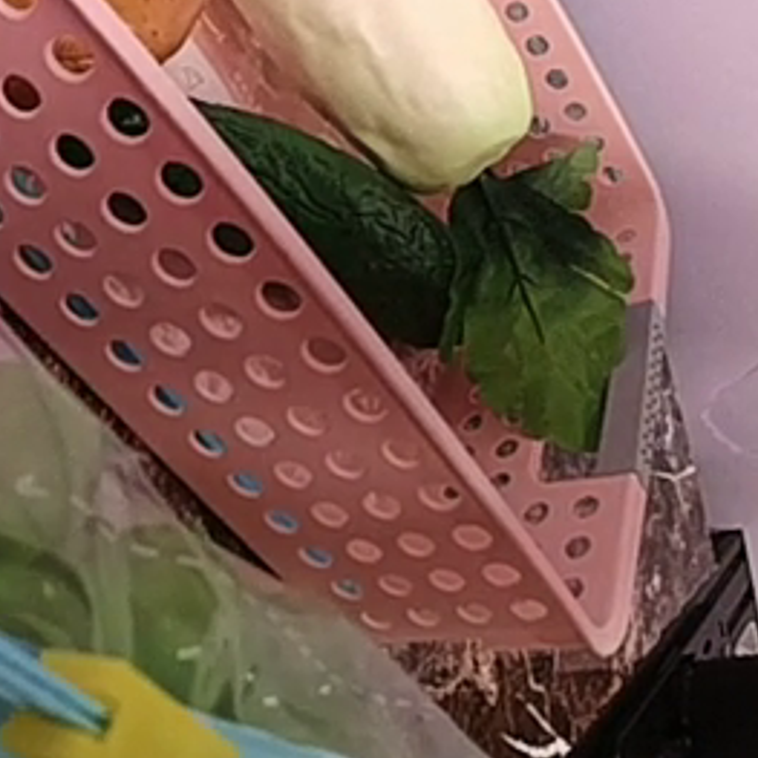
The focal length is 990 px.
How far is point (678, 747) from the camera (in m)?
0.459
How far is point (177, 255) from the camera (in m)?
0.183
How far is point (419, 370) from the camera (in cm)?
34.1
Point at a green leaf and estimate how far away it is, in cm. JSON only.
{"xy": [546, 283], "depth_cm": 30.3}
